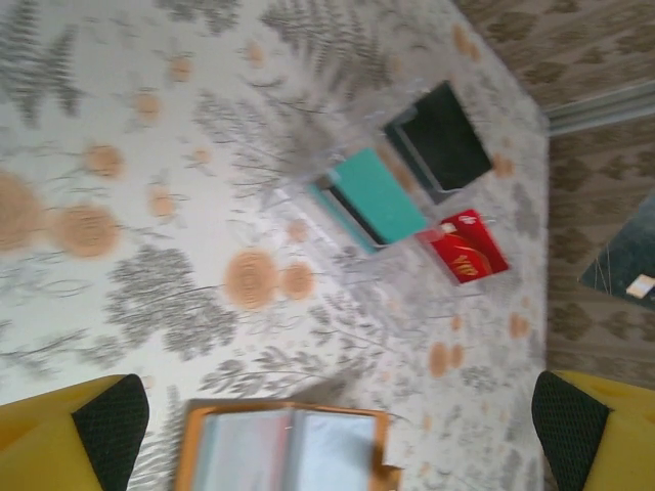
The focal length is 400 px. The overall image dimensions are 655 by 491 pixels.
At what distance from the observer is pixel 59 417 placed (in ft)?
0.226

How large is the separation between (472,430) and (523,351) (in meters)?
0.188

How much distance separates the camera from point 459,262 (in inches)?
14.06

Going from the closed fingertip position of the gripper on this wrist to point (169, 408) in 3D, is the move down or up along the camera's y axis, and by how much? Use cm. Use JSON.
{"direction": "down", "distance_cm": 6.2}

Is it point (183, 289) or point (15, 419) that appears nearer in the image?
point (15, 419)

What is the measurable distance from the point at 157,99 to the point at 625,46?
0.702 metres

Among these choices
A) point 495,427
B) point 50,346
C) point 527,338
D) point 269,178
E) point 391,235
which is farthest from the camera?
point 527,338

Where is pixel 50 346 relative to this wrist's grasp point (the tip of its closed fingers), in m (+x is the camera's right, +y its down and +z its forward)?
(-0.141, 0.015, 0.102)

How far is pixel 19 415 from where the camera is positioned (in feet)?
0.231

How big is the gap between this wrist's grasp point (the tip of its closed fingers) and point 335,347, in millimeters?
243

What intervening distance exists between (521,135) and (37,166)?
2.176 ft

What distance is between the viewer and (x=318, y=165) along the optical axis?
28.8 centimetres

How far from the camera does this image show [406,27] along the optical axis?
0.430 m

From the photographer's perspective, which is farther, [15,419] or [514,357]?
[514,357]

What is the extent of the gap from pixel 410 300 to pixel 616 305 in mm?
491

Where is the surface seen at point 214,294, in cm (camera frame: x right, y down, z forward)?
(-7.6, 3.1, 25.9)

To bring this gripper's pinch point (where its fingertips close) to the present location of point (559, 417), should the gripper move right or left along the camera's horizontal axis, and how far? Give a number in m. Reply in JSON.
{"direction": "right", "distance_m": 0.046}

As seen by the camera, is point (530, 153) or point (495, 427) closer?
point (495, 427)

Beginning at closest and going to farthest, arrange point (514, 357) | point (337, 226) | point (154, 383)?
point (154, 383), point (337, 226), point (514, 357)

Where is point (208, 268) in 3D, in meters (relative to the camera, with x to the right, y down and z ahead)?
(-0.079, 0.014, 0.256)

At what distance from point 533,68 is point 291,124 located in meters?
0.562

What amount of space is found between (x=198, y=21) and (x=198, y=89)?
0.046 metres

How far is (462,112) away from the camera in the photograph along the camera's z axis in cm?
28.2

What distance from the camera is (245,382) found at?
0.888 feet

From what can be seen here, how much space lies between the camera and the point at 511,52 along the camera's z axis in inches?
25.19

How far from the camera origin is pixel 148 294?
0.753 ft

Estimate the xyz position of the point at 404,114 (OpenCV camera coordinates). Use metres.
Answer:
(0.051, -0.092, 0.276)
